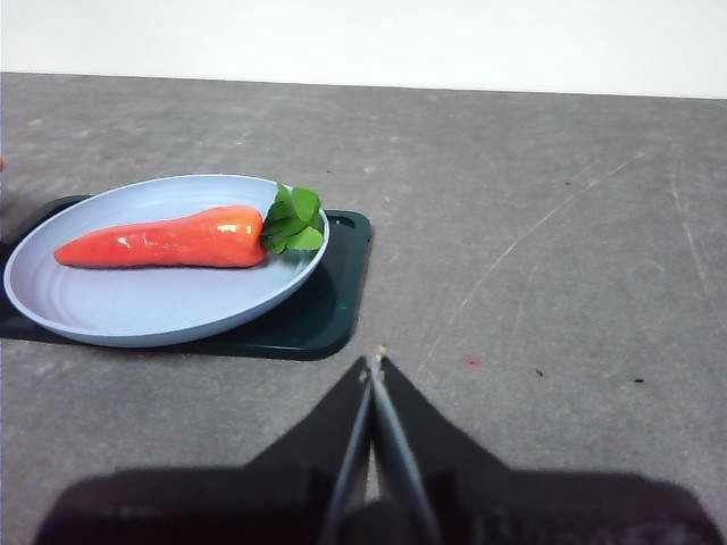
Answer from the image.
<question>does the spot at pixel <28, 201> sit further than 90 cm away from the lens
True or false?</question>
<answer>False</answer>
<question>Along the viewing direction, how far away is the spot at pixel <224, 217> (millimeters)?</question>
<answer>336 mm</answer>
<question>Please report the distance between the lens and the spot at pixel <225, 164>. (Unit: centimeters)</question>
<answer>51.5 cm</answer>
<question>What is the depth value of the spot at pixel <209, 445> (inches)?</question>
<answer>9.8 in</answer>
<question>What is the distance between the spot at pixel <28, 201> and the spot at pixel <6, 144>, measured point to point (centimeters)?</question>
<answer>15.9 cm</answer>
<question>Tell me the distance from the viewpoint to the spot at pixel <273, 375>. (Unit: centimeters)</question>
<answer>28.7 cm</answer>
